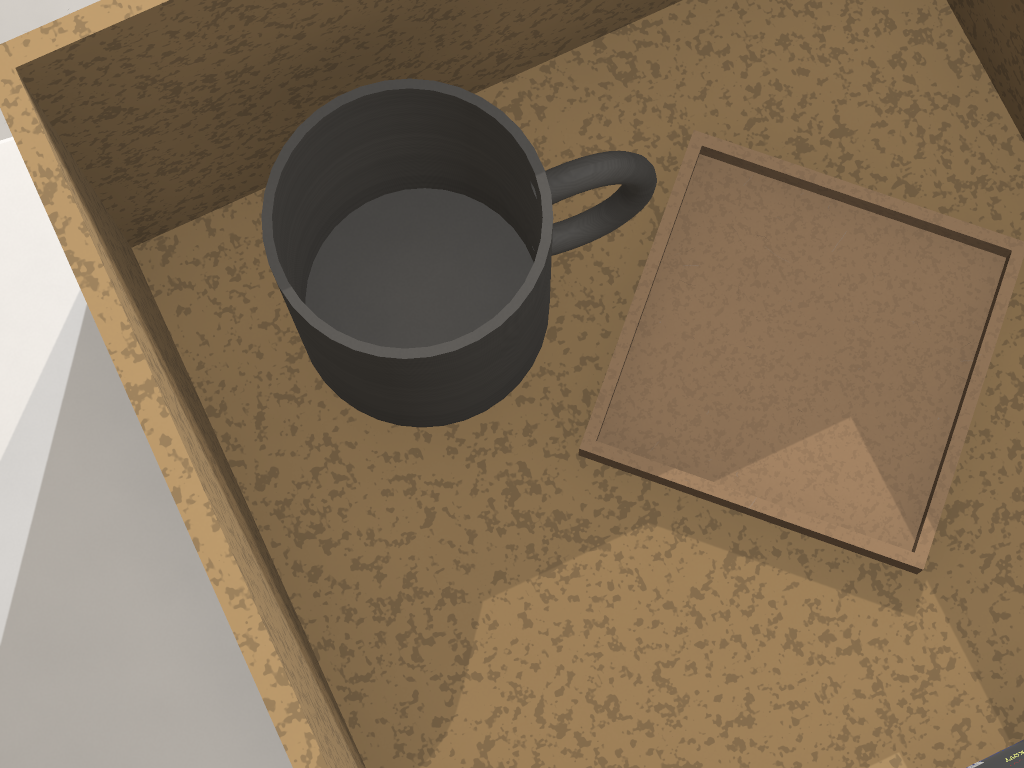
| the mug located at (427, 245) distance to camera | 71.2 cm. |
| Euclidean the tray located at (805, 351)–the mug located at (427, 245) | 12.9 cm. |
| the tray located at (805, 351) depth | 70.5 cm. |
| camera-to-surface at (974, 153) distance | 72.2 cm. |
| depth of the surface at (521, 460) | 70.1 cm. |
| the surface at (194, 124) range from camera | 64.2 cm. |
